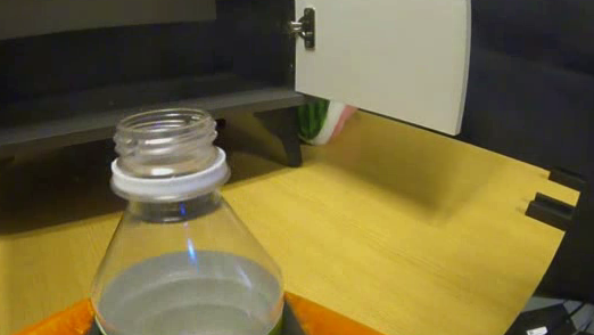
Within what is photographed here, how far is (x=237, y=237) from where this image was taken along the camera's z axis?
112mm

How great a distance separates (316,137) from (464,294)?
0.392 m

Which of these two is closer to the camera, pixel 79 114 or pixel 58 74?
pixel 79 114

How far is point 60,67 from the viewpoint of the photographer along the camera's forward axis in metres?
0.481

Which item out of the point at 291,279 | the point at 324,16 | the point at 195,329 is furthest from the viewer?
the point at 324,16

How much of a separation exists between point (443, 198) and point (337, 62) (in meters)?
0.262

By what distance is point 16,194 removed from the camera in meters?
0.399

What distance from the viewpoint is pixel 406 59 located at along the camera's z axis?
0.363 metres

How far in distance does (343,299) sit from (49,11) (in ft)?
2.010

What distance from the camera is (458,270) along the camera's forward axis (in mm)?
357

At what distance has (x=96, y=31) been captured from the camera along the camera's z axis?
497mm

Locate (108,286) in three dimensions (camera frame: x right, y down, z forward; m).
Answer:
(-0.057, 0.045, 0.099)

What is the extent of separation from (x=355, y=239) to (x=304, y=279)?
9.0 centimetres

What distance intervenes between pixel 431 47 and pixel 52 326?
0.385m

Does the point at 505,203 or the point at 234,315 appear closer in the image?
the point at 234,315

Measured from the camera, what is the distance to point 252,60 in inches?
22.58

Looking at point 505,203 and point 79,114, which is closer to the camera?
point 79,114

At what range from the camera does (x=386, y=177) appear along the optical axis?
548mm

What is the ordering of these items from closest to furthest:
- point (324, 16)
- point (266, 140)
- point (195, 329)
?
point (195, 329) < point (324, 16) < point (266, 140)

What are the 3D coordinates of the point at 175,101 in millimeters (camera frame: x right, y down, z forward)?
(-154, -96, 442)

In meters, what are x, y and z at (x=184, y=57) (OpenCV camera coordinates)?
(-0.201, -0.233, 0.623)

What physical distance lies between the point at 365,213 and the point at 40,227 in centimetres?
40.2

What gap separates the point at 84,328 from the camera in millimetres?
99
